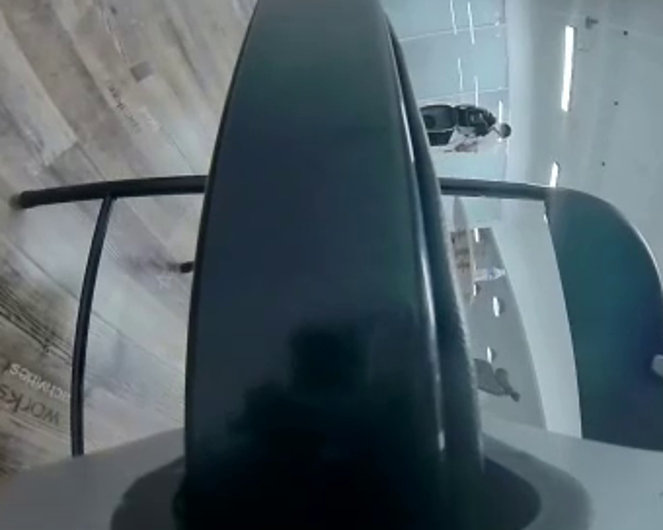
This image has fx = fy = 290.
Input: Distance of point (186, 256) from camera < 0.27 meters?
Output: nope
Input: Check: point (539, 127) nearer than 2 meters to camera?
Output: nope
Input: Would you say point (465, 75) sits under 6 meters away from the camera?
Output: yep
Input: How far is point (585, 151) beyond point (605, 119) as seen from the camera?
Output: 0.61 meters
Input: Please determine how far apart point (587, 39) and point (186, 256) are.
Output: 5.10 meters
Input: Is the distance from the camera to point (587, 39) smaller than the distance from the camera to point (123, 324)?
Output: nope
